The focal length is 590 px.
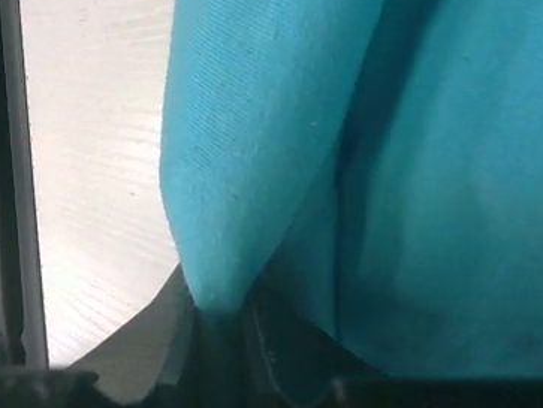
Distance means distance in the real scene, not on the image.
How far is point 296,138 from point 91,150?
122mm

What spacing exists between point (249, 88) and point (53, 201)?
6.10 inches

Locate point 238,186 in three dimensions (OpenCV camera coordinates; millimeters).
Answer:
(-6, -3, 106)

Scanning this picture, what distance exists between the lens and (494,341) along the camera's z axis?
4.52 inches

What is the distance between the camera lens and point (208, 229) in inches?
4.24

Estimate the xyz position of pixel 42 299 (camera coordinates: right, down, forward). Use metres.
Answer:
(-0.105, 0.044, 0.259)

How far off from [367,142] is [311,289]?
0.034 m

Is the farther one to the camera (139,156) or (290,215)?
(139,156)

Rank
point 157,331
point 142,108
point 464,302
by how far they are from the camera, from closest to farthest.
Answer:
point 157,331
point 464,302
point 142,108

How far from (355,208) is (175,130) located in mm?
43

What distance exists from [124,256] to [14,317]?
11.4 cm

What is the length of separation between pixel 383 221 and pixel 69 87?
0.137 m

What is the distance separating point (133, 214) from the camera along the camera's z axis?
0.195 meters

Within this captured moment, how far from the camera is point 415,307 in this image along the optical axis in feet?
0.405

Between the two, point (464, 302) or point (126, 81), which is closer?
point (464, 302)

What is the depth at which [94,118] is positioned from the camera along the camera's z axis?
201 millimetres

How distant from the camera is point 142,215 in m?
0.191

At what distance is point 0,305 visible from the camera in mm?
281

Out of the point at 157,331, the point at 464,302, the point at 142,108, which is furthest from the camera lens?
the point at 142,108

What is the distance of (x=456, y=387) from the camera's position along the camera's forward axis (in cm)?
3.4

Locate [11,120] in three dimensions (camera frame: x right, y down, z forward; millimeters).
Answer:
(-118, -38, 254)

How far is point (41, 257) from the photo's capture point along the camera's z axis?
0.247 metres

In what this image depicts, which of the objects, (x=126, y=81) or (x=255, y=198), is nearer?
(x=255, y=198)
